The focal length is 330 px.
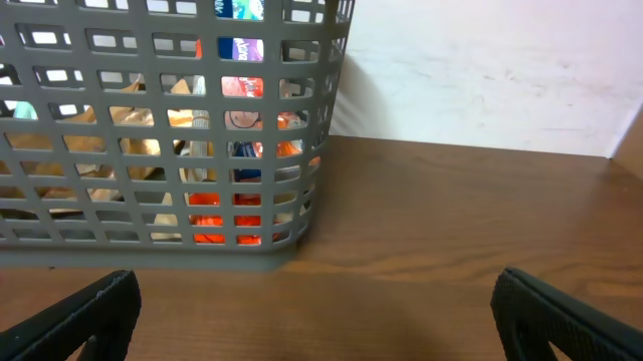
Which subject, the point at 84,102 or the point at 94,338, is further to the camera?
the point at 84,102

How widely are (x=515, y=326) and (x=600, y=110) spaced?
68.4 centimetres

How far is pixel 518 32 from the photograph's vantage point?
1.698 ft

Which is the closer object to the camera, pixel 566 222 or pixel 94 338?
pixel 94 338

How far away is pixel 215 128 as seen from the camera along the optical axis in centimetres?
21.7

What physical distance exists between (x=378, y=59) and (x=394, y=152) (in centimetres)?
16.2

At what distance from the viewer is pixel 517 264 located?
1.169ft

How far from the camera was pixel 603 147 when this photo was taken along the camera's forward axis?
2.001 feet

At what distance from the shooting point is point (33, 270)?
0.296m

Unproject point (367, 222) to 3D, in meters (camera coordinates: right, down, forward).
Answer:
(0.060, 0.053, 0.401)

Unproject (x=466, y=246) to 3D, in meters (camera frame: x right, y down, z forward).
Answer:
(0.172, 0.078, 0.376)

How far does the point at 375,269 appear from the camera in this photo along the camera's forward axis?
33.4 centimetres

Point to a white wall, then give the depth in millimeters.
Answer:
[482, 69], 550 millimeters

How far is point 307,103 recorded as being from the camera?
0.222 metres

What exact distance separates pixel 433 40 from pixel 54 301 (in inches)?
23.10

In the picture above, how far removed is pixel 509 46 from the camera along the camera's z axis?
0.530 metres

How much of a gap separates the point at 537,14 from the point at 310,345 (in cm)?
57.8
